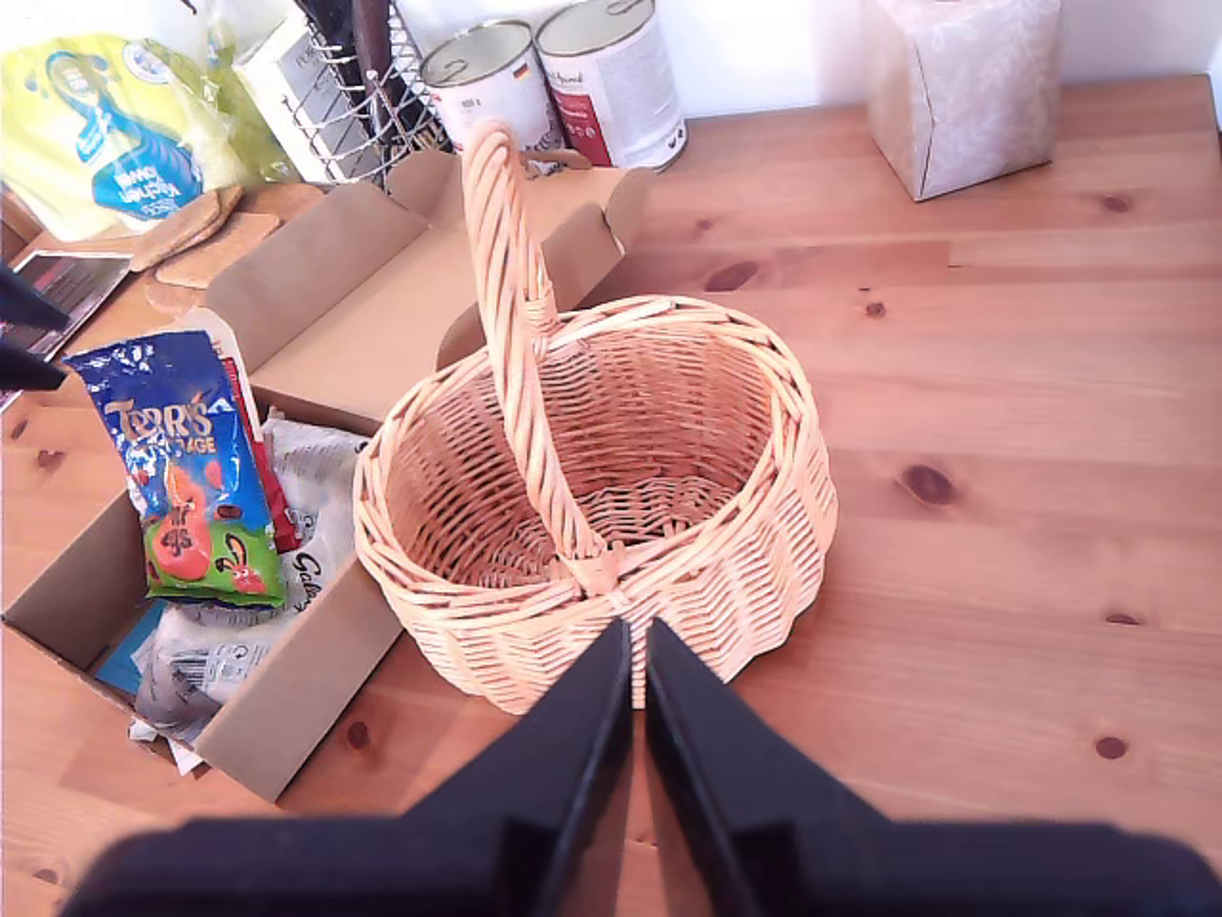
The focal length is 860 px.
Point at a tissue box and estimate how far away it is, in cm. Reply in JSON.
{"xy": [955, 86], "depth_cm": 55.5}
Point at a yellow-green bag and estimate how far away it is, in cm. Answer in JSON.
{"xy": [115, 134], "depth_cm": 82.6}
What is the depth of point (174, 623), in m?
0.483
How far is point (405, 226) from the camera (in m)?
0.686
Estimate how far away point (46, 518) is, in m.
0.662
